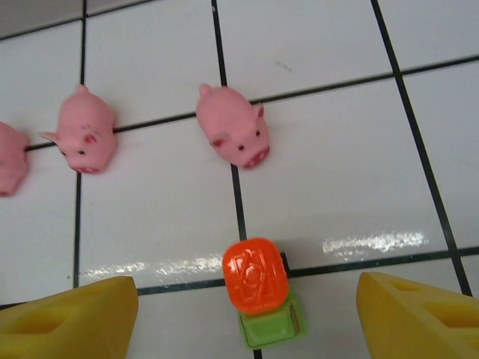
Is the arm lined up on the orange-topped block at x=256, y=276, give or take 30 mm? Yep.
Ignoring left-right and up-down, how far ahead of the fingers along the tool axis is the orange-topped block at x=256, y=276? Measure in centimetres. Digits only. 2.2
